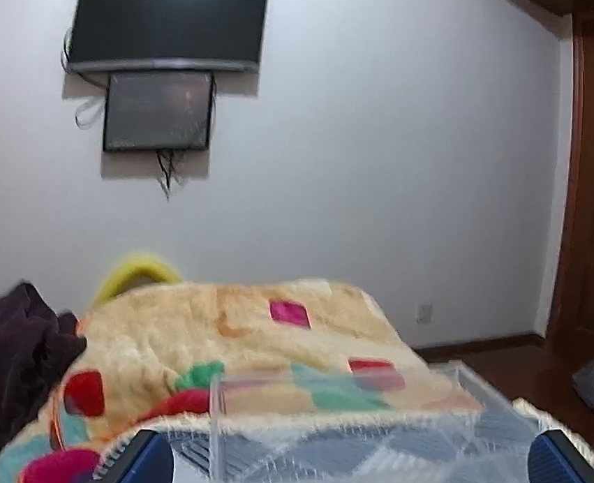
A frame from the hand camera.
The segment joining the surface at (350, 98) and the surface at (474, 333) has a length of 1.37 m.
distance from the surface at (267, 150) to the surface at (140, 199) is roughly 0.52 m
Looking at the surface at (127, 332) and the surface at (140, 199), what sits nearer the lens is the surface at (127, 332).
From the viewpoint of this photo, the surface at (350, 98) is 1.72 m away.
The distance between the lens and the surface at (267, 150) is 1.66 m.
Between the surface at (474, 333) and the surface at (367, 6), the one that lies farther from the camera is the surface at (474, 333).
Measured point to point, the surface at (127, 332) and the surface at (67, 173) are 0.95 m apart.
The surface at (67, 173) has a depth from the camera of 1.44 m.
